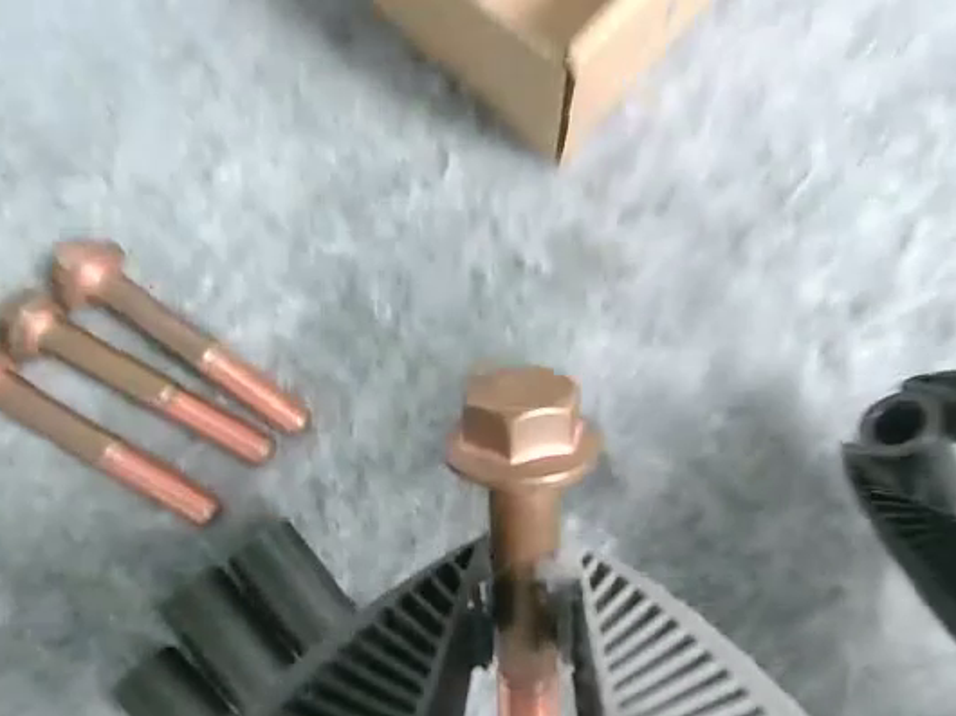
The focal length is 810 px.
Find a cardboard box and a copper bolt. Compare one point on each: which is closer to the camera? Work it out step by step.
Cardboard box: at (551, 64), depth: about 18.3 cm
Copper bolt: at (87, 266), depth: about 21.1 cm
Comparison: 18.3 < 21.1
Answer: cardboard box
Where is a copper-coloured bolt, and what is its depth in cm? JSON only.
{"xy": [523, 442], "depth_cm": 9.9}
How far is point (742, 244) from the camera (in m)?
0.23
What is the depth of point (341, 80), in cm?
23.2
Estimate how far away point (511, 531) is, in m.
0.11
